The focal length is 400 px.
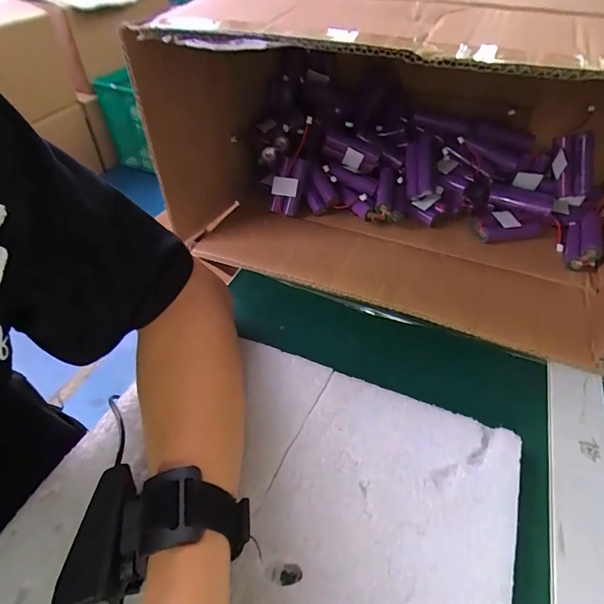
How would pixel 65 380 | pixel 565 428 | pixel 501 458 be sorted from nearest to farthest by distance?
1. pixel 501 458
2. pixel 565 428
3. pixel 65 380

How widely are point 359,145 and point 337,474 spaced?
36.1 centimetres

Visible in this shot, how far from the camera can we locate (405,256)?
1.437 feet

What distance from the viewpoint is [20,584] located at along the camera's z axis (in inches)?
8.61

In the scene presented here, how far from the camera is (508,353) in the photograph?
0.346 m

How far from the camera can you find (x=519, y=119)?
0.454 meters

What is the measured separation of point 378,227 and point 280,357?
0.214 metres

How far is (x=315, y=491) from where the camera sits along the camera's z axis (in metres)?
0.254

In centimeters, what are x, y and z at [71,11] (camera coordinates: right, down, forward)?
(-93.0, -117.4, 161.2)

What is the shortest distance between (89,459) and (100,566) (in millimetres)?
90

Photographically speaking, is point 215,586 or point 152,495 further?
point 152,495

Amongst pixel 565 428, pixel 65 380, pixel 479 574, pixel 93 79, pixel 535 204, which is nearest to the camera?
pixel 479 574

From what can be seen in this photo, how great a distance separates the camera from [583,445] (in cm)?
28.9

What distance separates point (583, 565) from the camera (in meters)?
0.236

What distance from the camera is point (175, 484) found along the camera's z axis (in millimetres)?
199

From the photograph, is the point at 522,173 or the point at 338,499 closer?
the point at 338,499

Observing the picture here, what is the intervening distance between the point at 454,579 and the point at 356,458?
0.084 m

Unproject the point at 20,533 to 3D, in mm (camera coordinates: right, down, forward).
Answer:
(-168, 138, 238)

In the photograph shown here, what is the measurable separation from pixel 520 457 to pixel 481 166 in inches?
13.10

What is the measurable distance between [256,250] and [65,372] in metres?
0.220

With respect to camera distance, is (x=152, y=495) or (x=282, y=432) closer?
(x=152, y=495)

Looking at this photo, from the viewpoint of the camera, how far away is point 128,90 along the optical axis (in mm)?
1691

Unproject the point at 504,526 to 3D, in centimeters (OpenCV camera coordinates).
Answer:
(12.2, 13.6, 24.2)
